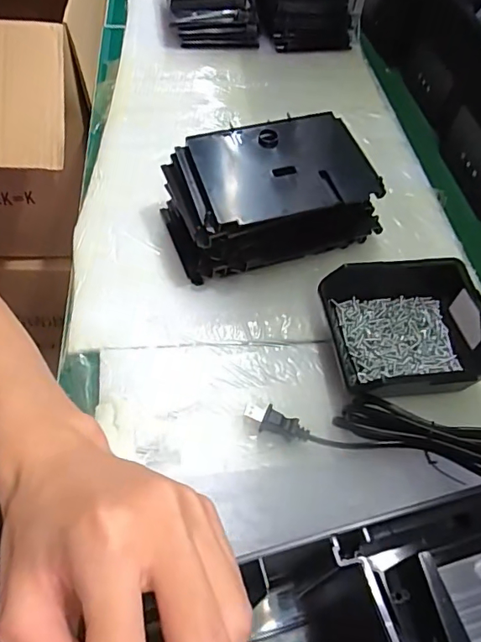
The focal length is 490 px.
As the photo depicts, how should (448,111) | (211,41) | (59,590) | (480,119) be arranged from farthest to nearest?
(211,41) → (448,111) → (480,119) → (59,590)

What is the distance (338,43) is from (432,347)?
0.564 meters

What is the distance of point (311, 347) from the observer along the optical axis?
0.466 m

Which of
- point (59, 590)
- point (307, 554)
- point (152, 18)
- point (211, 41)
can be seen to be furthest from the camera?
point (152, 18)

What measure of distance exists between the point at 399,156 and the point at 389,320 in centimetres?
27.7

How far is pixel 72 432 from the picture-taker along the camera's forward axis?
9.02 inches

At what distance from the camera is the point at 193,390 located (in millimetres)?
433

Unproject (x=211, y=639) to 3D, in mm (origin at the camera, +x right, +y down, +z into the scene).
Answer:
(-9, 96, 153)

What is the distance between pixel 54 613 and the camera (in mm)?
163

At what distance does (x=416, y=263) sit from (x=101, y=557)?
383 mm

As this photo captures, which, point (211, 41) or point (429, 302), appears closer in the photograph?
point (429, 302)

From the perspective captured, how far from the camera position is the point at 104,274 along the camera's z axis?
49.9 centimetres

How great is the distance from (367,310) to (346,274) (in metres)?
0.045

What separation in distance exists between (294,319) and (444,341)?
0.460 ft

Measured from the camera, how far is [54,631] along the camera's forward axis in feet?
0.526

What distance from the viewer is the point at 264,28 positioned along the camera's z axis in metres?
0.783

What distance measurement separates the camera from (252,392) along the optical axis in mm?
434

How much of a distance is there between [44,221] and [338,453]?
0.632 meters

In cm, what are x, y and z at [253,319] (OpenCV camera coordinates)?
(1.3, -0.3, 48.1)

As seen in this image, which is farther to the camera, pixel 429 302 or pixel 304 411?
pixel 429 302

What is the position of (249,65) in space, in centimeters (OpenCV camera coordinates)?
(1.4, -40.0, 74.7)

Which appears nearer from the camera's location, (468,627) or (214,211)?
(468,627)

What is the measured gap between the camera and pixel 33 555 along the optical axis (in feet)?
0.556
